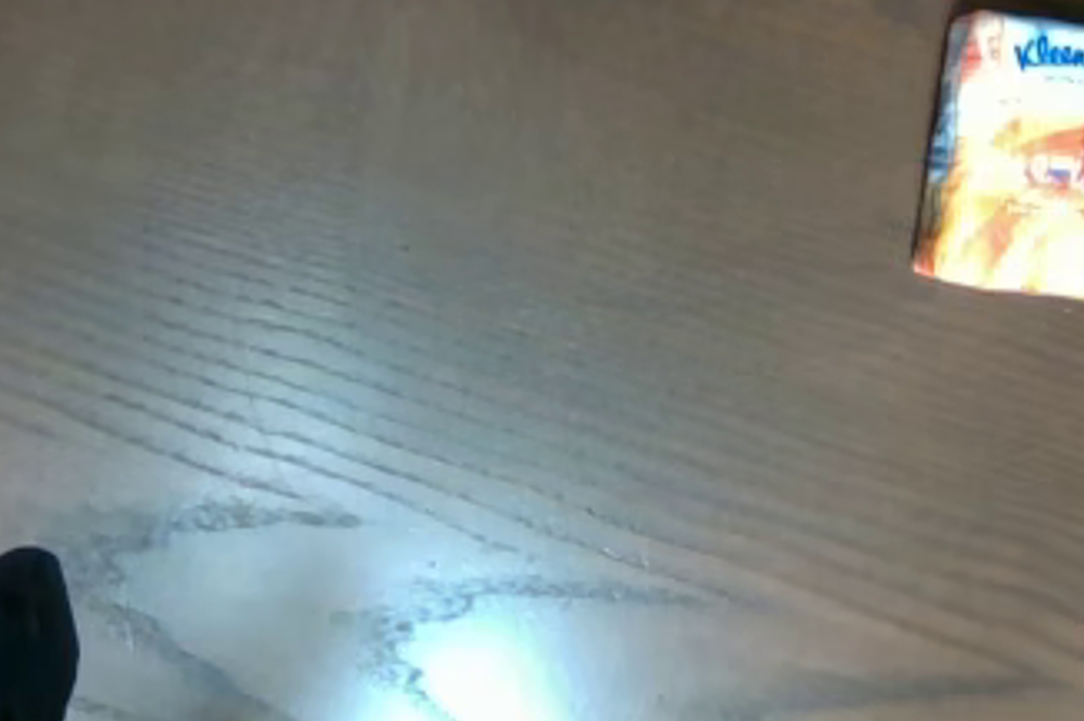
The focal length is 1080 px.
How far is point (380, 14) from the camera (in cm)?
30.2
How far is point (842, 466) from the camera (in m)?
0.330
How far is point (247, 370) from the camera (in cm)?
31.1
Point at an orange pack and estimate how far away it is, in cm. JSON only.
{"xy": [1022, 230], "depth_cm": 29.8}
